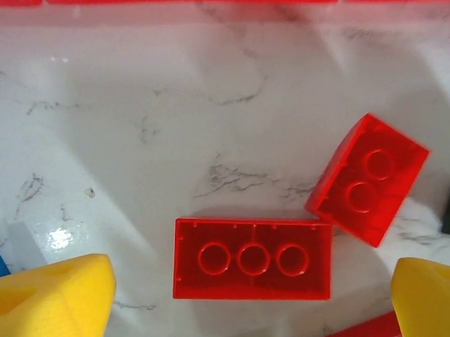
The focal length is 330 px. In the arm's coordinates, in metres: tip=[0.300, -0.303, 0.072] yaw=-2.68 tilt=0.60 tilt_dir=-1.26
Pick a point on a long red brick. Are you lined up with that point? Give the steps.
Long red brick: at (253, 257)
Where the gripper would land if lowered vertically: (244, 250)
Error right in the image ≈ 0.004 m
Error up in the image ≈ -0.003 m
Image right, in the arm's axes = (cos(yaw), sin(yaw)) = (cos(-2.68), sin(-2.68)) = (-0.895, -0.445)
Image up, in the arm's axes = (-sin(yaw), cos(yaw)) = (0.445, -0.895)
Move = error right · image right + error up · image up = 0.004 · (-0.895, -0.445) + (-0.003) · (0.445, -0.895) = (-0.005, 0.001) m
Target = tip + move = (0.300, -0.303) + (-0.005, 0.001) = (0.295, -0.302) m
Distance to move = √((-0.005)² + 0.001²) = 0.005 m
Lined up (within 0.02 m)? 0.005 < 0.02, so yes
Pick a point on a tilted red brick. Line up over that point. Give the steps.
Tilted red brick: at (367, 179)
Where the gripper would land if lowered vertically: (244, 250)
Error right in the image ≈ 0.052 m
Error up in the image ≈ 0.030 m
Image right, in the arm's axes = (cos(yaw), sin(yaw)) = (cos(-2.68), sin(-2.68)) = (-0.895, -0.445)
Image up, in the arm's axes = (-sin(yaw), cos(yaw)) = (0.445, -0.895)
Move = error right · image right + error up · image up = 0.052 · (-0.895, -0.445) + 0.030 · (0.445, -0.895) = (-0.033, -0.050) m
Target = tip + move = (0.300, -0.303) + (-0.033, -0.050) = (0.267, -0.353) m
Distance to move = √((-0.033)² + (-0.050)²) = 0.060 m
Already lined up (within 0.02 m)? 0.060 ≥ 0.02, so no
